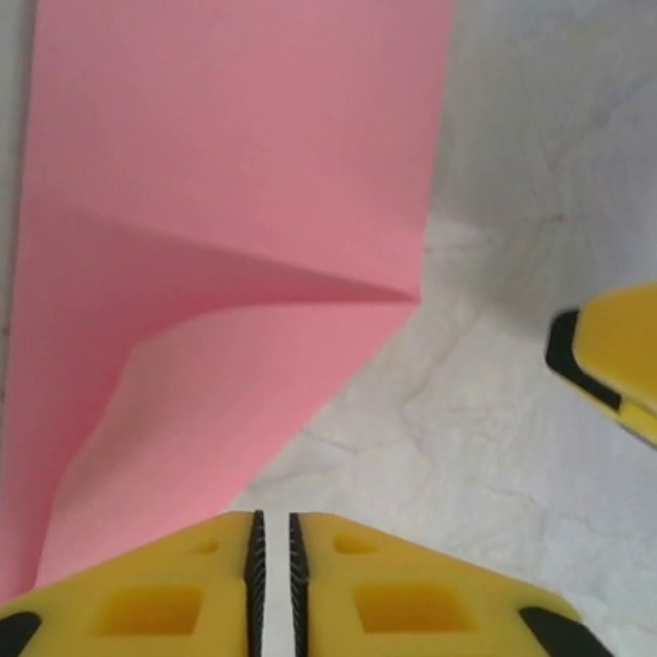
**Question:** With 0.04 meters more along my pointing direction, would I still be short of the salmon-pink paper sheet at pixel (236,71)? (Y/N)
**Answer:** Y

**Question:** teleop check: sideways distance from claw to the salmon-pink paper sheet?
**Answer:** Something like 0.008 meters left.

**Question:** I'd like to know the vertical offset, gripper frame, from my fingers' line to the salmon-pink paper sheet.
**Answer:** Just 0.058 meters up.

